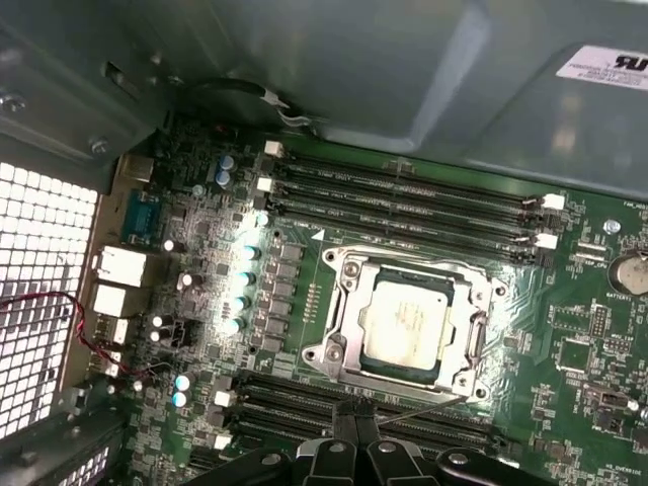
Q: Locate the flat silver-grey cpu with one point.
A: (407,326)
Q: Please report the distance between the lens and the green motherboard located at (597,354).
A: 21.3 cm.
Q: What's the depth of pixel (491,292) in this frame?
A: Looks like 21.4 cm.
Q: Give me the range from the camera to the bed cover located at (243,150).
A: I'd need a view that shows the bed cover, and this one doesn't.
